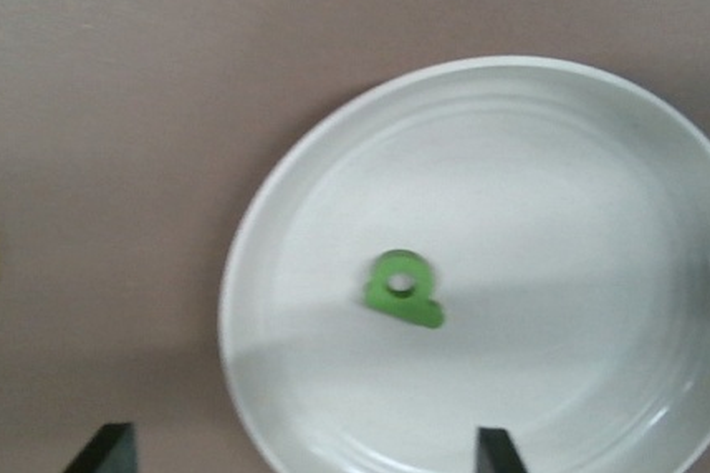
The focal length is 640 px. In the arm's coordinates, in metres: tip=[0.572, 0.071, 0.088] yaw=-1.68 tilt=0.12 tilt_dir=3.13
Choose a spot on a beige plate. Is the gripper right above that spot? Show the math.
Beige plate: at (649, 148)
Spot straight below the gripper: (320, 313)
Gap right in the picture ≈ 0.118 m
Gap up in the picture ≈ 0.064 m
Picture right, in the arm's axes = (cos(yaw), sin(yaw)) = (cos(-1.68), sin(-1.68)) = (-0.109, -0.994)
Picture up, in the arm's axes = (-sin(yaw), cos(yaw)) = (0.994, -0.109)
Move = gap right × picture right + gap up × picture up = 0.118 × (-0.109, -0.994) + 0.064 × (0.994, -0.109) = (0.051, -0.124) m
Target = tip + move = (0.572, 0.071) + (0.051, -0.124) = (0.623, -0.053) m
Length of the move = √(0.051² + (-0.124)²) = 0.134 m
Lined up (within 0.02 m)? 0.134 ≥ 0.02, so no
